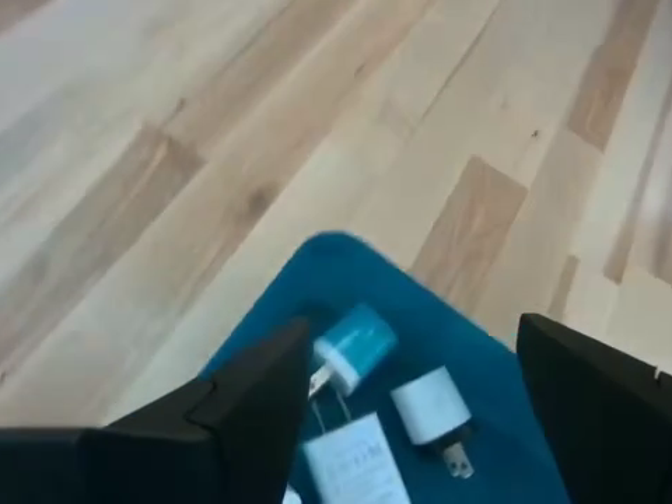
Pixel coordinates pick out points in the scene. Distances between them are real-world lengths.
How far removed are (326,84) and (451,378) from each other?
20.3 cm

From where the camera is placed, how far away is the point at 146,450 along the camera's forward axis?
4.4 cm

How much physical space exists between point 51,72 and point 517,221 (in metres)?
0.293

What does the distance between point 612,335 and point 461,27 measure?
10.13 inches

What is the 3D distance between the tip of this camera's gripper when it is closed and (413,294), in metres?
0.093

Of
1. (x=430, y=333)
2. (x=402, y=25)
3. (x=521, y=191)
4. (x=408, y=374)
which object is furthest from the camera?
(x=402, y=25)

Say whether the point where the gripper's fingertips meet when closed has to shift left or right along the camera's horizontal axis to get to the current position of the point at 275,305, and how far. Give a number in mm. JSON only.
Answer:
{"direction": "left", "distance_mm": 45}

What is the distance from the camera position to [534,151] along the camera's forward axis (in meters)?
0.322

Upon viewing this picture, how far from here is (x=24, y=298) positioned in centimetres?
22.4

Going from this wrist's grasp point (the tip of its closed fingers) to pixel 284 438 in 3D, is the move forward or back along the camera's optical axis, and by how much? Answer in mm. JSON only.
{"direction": "back", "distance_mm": 23}

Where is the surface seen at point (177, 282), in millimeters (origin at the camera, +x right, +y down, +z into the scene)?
(-81, 16, 241)

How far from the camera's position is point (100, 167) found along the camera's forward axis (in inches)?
9.99

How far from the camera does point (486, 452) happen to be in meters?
0.237

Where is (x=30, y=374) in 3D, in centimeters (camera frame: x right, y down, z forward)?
(-13.6, 5.5, 21.4)

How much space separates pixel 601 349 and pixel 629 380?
14mm

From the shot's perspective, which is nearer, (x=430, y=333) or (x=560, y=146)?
(x=430, y=333)

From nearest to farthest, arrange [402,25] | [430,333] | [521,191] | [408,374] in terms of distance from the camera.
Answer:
[430,333], [408,374], [521,191], [402,25]

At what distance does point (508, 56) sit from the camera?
1.154 feet

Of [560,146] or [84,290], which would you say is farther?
[560,146]

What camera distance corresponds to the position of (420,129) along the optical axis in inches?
12.11

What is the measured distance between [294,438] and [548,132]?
32.2 centimetres

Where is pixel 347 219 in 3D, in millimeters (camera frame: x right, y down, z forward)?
(8, -20, 273)

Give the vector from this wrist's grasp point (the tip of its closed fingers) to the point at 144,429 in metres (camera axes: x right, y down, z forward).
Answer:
(-0.044, 0.002, -0.050)

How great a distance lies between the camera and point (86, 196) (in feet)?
0.811

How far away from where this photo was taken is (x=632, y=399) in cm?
6.2

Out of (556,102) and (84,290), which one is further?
(556,102)
